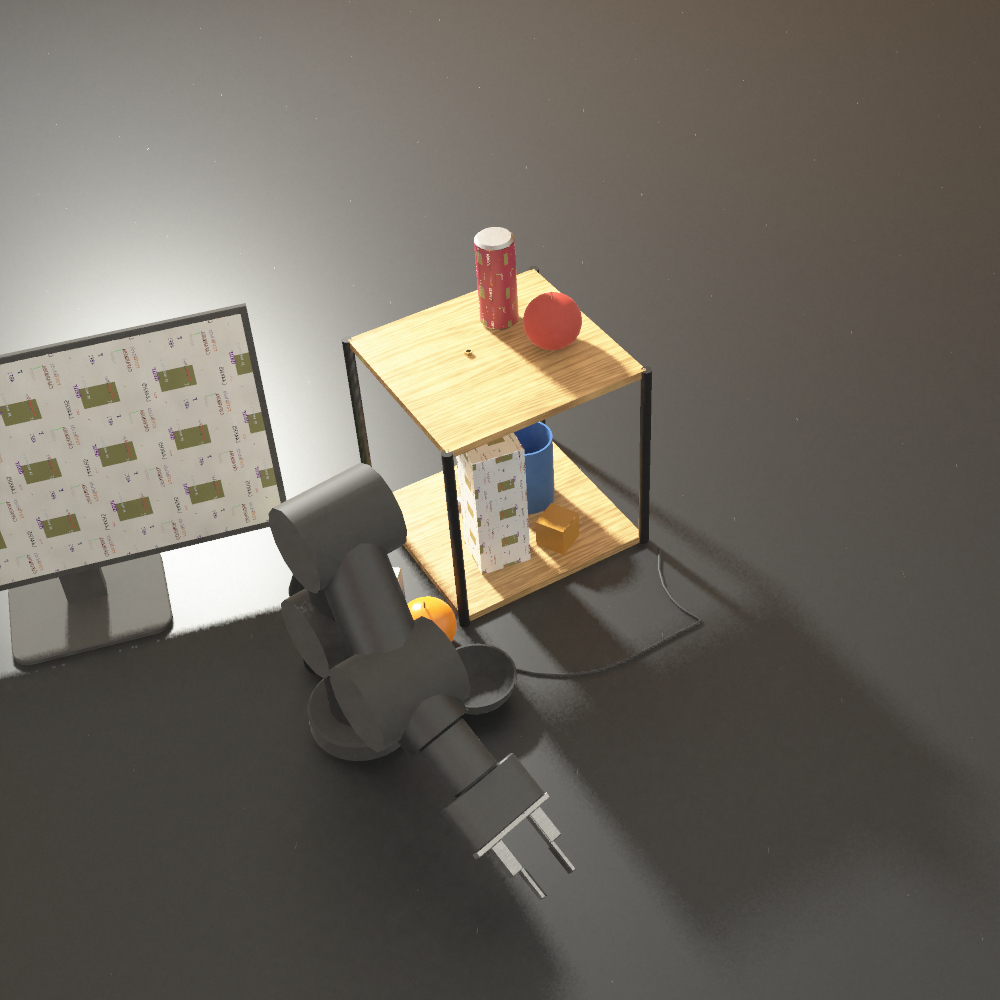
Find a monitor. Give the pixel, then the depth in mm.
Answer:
(125, 473), 1941 mm

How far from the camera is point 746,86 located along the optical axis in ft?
10.17

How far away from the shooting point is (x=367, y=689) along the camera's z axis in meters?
1.55

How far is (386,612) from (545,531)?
52.5cm

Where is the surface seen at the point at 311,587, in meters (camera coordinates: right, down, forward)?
(-0.209, 0.097, 1.631)

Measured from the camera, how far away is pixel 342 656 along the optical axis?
1723 millimetres

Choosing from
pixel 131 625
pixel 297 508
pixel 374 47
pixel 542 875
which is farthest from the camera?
pixel 374 47

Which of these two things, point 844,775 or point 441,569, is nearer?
point 844,775

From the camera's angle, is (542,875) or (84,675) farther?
(84,675)

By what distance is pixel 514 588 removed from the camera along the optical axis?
6.716ft

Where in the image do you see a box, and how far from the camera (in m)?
[495, 503], 1.989 m

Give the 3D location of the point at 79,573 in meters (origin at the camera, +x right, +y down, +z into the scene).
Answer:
(-0.584, 0.102, 2.042)

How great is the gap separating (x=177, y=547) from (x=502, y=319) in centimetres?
55.4

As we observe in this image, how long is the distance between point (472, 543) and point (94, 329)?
0.92m

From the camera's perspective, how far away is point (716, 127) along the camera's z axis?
2.98 metres

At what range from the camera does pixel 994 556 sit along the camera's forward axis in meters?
2.06

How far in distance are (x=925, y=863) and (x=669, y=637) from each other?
17.60 inches

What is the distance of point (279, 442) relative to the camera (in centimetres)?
232.5

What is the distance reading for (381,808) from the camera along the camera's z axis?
5.910 ft
